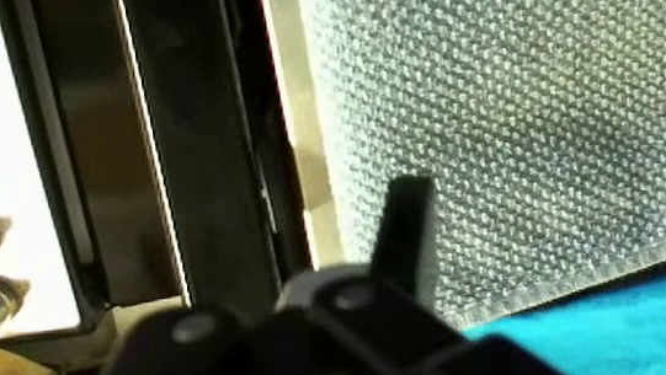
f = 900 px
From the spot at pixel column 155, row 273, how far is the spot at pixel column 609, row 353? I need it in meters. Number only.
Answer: 0.653
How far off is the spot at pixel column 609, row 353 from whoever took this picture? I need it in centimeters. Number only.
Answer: 38.1
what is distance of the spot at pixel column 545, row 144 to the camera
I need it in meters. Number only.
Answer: 0.305
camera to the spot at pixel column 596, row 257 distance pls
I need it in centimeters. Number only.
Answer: 31.8
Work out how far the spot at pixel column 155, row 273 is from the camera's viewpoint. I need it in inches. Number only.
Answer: 38.0
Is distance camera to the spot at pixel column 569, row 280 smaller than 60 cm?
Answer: yes
